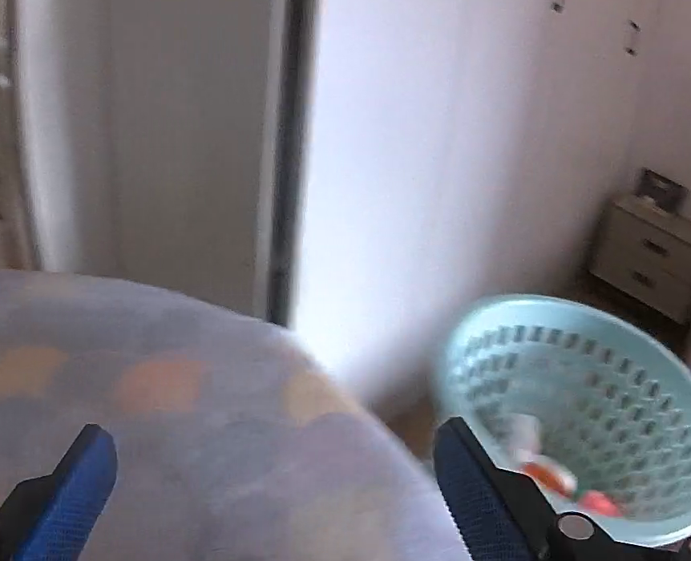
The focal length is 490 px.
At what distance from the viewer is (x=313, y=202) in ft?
1.964

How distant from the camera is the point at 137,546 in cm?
17.0

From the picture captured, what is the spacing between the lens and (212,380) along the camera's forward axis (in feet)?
0.859

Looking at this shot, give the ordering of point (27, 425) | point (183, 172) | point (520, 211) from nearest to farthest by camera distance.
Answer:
point (27, 425), point (183, 172), point (520, 211)

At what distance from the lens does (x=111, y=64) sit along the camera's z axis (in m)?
0.826

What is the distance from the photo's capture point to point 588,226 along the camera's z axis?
70.39 inches

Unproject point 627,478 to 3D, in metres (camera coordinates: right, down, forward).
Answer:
(0.281, 0.184, 0.395)

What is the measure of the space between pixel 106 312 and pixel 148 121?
59.3 centimetres

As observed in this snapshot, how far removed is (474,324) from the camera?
39.0 cm

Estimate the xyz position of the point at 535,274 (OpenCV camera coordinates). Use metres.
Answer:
(0.612, -0.023, 1.499)

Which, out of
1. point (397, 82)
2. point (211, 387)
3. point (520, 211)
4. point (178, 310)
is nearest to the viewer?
point (211, 387)

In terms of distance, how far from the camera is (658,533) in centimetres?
21.5

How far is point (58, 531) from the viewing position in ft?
0.232

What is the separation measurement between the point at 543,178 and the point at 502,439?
0.963 meters

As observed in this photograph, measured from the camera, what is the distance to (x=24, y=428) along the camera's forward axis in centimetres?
20.5

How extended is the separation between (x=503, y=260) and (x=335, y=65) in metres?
0.846

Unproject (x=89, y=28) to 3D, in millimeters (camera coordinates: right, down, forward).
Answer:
(-482, -506, 780)

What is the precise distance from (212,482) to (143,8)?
77.8 cm

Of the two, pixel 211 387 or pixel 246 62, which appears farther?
pixel 246 62

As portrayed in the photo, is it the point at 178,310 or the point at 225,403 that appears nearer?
the point at 225,403

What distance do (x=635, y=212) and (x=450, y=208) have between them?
4.251 ft

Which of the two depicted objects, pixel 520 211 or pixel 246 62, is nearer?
pixel 246 62

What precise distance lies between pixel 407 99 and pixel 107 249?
760mm
